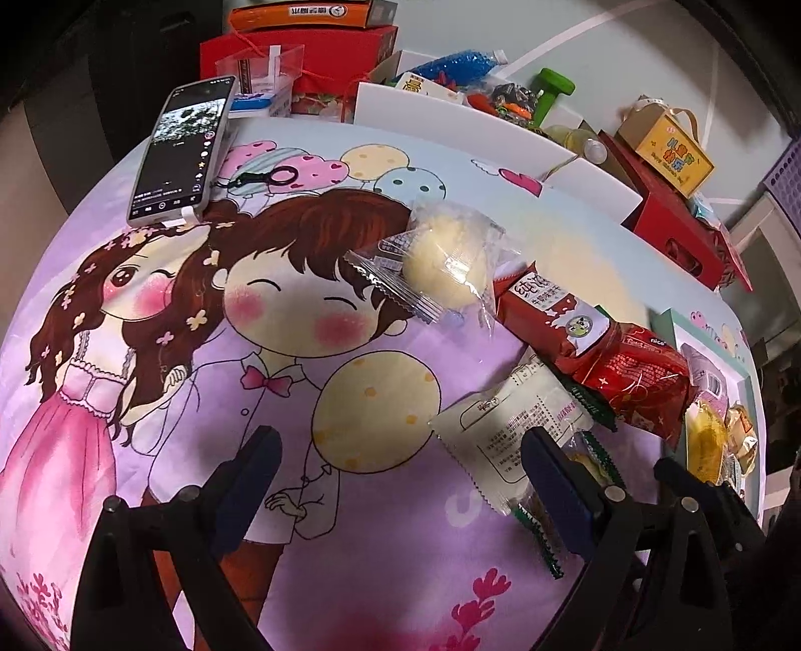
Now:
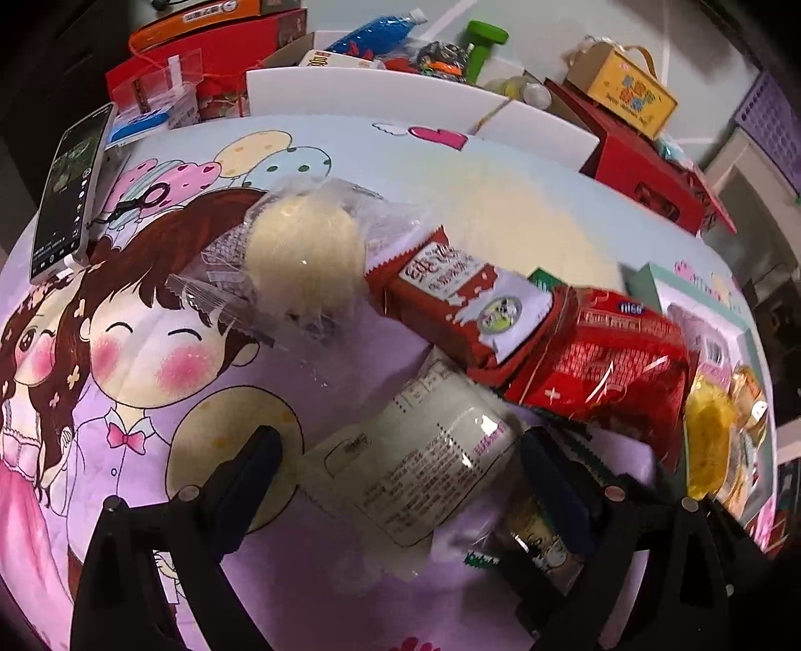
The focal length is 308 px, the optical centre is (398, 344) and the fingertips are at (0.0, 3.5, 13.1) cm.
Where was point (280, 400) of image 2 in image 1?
[425, 366]
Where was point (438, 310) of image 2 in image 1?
[539, 317]
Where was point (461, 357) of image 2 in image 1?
[551, 351]
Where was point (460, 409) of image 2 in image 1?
[550, 387]
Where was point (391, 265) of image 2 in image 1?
[503, 282]
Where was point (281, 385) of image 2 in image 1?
[425, 355]
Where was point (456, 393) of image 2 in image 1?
[547, 376]
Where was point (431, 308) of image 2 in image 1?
[534, 315]
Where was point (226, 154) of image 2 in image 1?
[351, 157]
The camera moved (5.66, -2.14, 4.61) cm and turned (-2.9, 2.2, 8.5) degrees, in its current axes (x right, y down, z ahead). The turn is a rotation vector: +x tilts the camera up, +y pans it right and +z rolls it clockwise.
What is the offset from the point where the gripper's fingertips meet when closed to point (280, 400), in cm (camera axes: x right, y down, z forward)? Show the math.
Same point in image 1: (425, 366)
Lens distortion: small
Without the rotation = (425, 366) rotated by (2.9, -2.2, -8.5) degrees = (415, 347)
Shift in x = 415 - 280 = 135 px
Pixels from centre = 415 - 398 = 17 px
Depth = (focal length × move right - pixels from centre × move ahead) / shift = (308 × 5.66 - 17 × 4.61) / 135 = (1743.28 - 78.37) / 135 = 1664.91 / 135 = 12.3 cm
Right of the camera ≈ -5.0 cm
Down from the camera ≈ 2.4 cm
From the fingertips = (right, down, depth) - fingertips = (-5.0, 2.4, 12.3) - (0.0, 3.5, 13.1) = (-5.0, -1.1, -0.8) cm
Is that point where the fingertips would close? no
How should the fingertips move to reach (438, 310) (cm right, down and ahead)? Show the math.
Same point in image 1: (539, 317)
Lens distortion: too large to triangulate
Depth ≈ 11.9 cm
Right of the camera = (x - centre x) × depth / focal length = (438 - 398) × 11.9 / 308 = 1.5 cm
Down from the camera = (y - centre y) × depth / focal length = (310 - 344) × 11.9 / 308 = -1.3 cm
From the fingertips = (right, down, depth) - fingertips = (1.5, -1.3, 11.9) - (0.0, 3.5, 13.1) = (1.5, -4.8, -1.2) cm
Is that point where the fingertips would close? no
